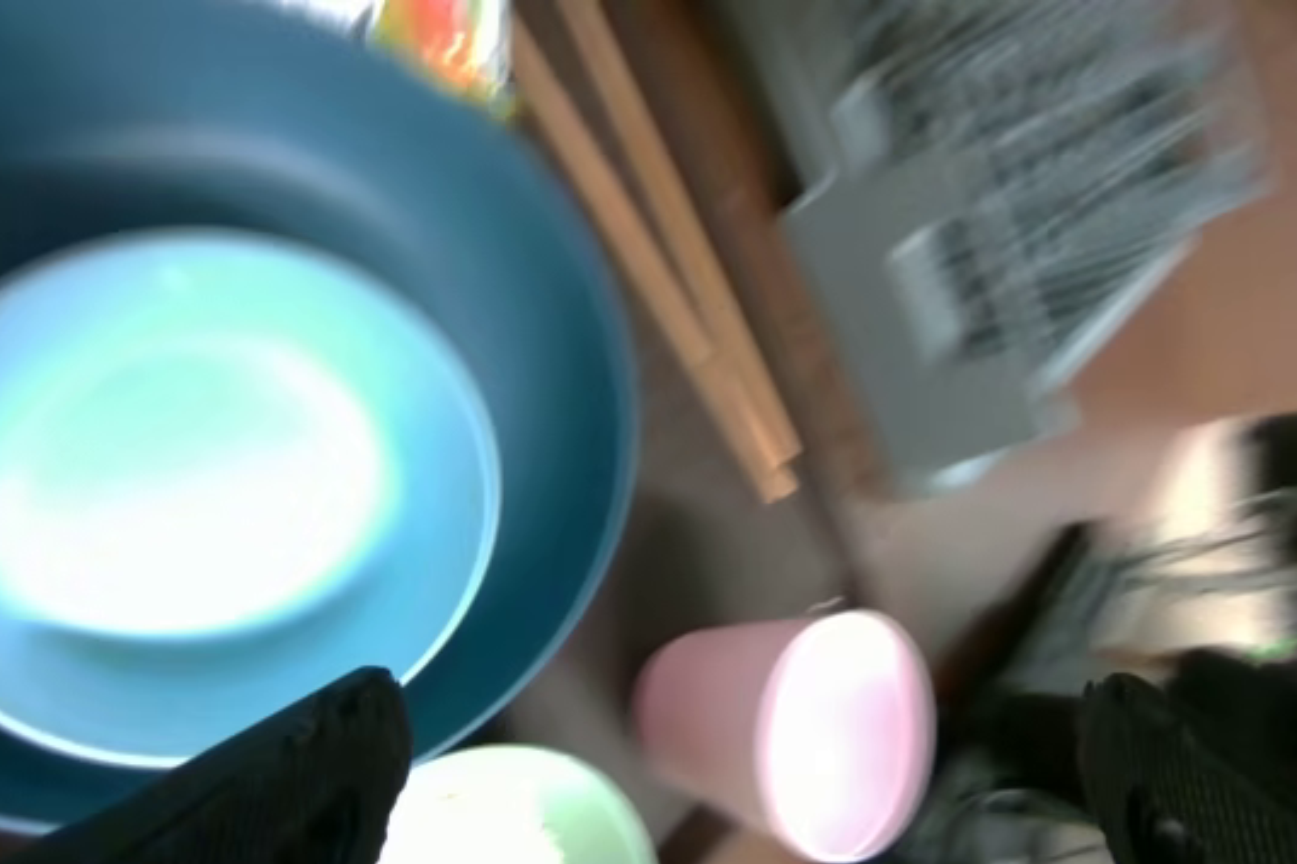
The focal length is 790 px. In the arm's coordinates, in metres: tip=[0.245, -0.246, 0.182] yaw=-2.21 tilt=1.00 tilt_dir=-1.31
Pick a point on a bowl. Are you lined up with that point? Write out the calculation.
Bowl: at (235, 475)
Where the gripper would land if it went straight down: (306, 671)
Offset right in the picture ≈ -0.024 m
Offset up in the picture ≈ 0.052 m
Picture right, in the arm's axes = (cos(yaw), sin(yaw)) = (cos(-2.21), sin(-2.21)) = (-0.597, -0.803)
Picture up, in the arm's axes = (-sin(yaw), cos(yaw)) = (0.803, -0.597)
Move = offset right × picture right + offset up × picture up = -0.024 × (-0.597, -0.803) + 0.052 × (0.803, -0.597) = (0.056, -0.012) m
Goal = tip + move = (0.245, -0.246) + (0.056, -0.012) = (0.301, -0.258) m
Distance to move = √(0.056² + (-0.012)²) = 0.057 m
Lined up (within 0.02 m)? 0.057 ≥ 0.02, so no
